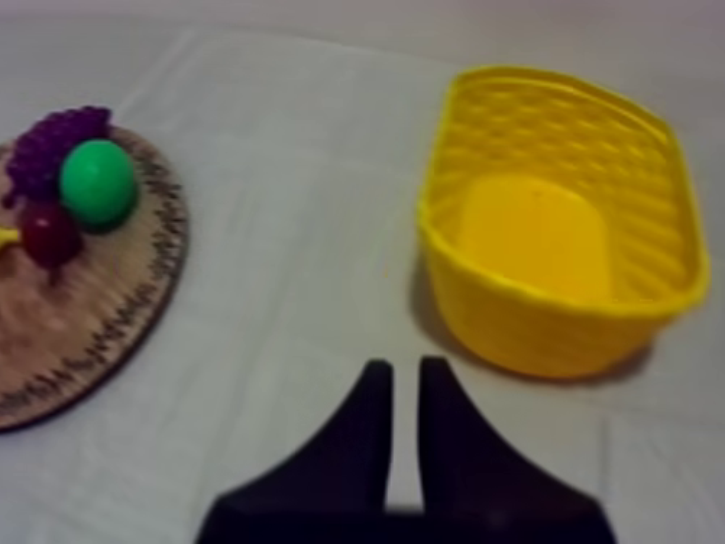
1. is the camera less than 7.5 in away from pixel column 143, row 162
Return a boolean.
false
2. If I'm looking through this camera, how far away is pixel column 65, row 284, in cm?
The estimated depth of pixel column 65, row 284 from the camera is 38.8 cm.
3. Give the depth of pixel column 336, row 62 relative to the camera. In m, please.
Pixel column 336, row 62 sits 0.571 m from the camera.
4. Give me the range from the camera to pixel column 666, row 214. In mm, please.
The z-distance from the camera to pixel column 666, row 214 is 367 mm.
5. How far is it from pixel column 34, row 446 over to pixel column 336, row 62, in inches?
From pixel column 34, row 446 to pixel column 336, row 62 it is 18.2 in.
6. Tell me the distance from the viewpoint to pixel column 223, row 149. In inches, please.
Relative to the camera, pixel column 223, row 149 sits at a depth of 19.0 in.
